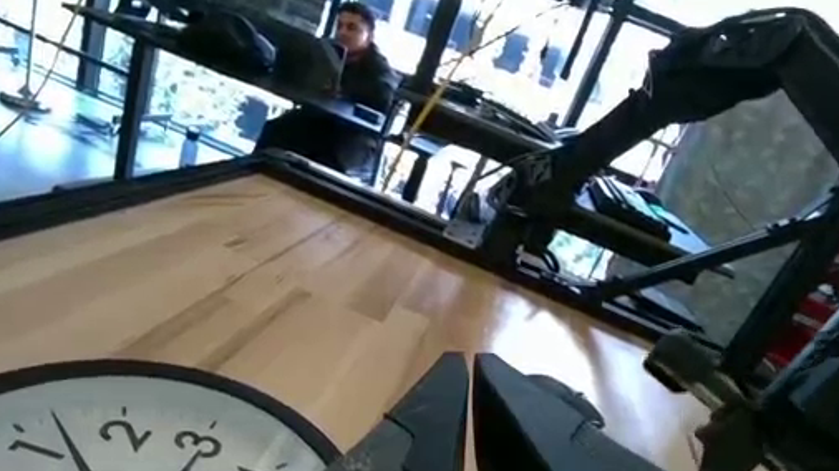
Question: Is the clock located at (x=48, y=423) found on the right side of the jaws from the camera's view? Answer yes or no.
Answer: no

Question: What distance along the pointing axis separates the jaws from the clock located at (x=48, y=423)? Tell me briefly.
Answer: 11.0 centimeters in the pointing direction.

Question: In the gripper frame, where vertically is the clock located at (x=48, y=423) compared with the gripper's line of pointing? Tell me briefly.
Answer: Target offset 8.8 centimeters down.

